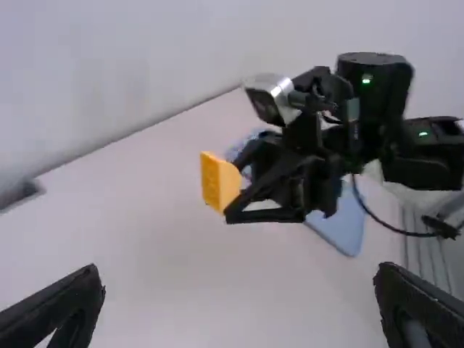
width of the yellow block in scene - 33 mm
